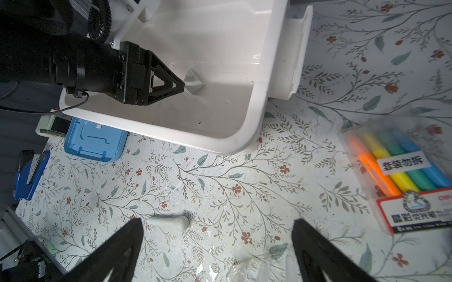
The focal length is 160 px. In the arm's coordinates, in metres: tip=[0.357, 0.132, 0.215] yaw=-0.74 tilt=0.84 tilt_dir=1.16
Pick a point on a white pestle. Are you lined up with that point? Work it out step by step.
White pestle: at (179, 222)
Where the gripper would land, going straight down: (255, 204)
Offset right in the image ~ -0.138 m
Offset up in the image ~ -0.030 m
Image right, in the arm's axes = (cos(yaw), sin(yaw)) = (cos(-0.74), sin(-0.74)) = (0.738, -0.674)
Image up, in the arm's axes = (-sin(yaw), cos(yaw)) = (0.674, 0.738)
Move = offset right * image right + offset up * image up = -0.138 * (0.738, -0.674) + (-0.030) * (0.674, 0.738) = (-0.122, 0.071) m
Target = tip + move = (0.357, 0.132) + (-0.122, 0.071) = (0.235, 0.203) m
Distance to move = sqrt((-0.122)**2 + 0.071**2) = 0.141 m
Lined up (within 0.02 m)? 0.141 >= 0.02, so no
